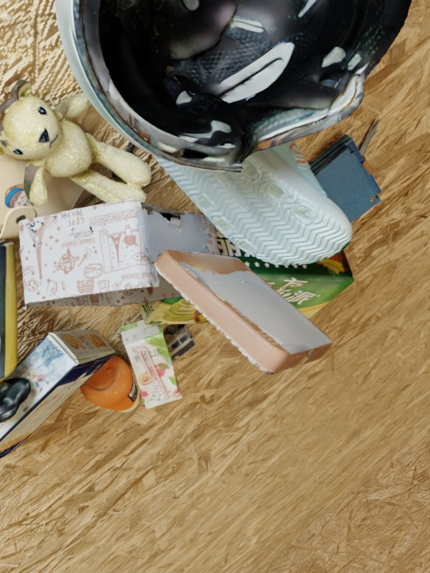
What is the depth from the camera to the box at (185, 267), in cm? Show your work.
Opposite edges: (19, 249), (329, 338)
Physical size parallel to the image plane ≈ 29.2 cm
Size in the image = sqrt((329 - 19)^2 + (338 - 249)^2) = 323 px
Focal length ≈ 730 px
Distance from the camera = focal length * physical size / size in the image = 730 * 29.2 / 323 = 66.0 cm
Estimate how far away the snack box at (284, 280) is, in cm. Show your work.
Opposite edges: (142, 304), (341, 292)
Physical size parallel to the image plane ≈ 23.7 cm
Size in the image = sqrt((341 - 142)^2 + (304 - 292)^2) = 199 px
Distance from the camera = focal length * physical size / size in the image = 730 * 23.7 / 199 = 86.9 cm
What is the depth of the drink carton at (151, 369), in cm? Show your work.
Opposite edges: (137, 321), (164, 404)
Physical size parallel to the image plane ≈ 11.2 cm
Size in the image = sqrt((164 - 137)^2 + (404 - 321)^2) = 87 px
Distance from the camera = focal length * physical size / size in the image = 730 * 11.2 / 87 = 94.0 cm
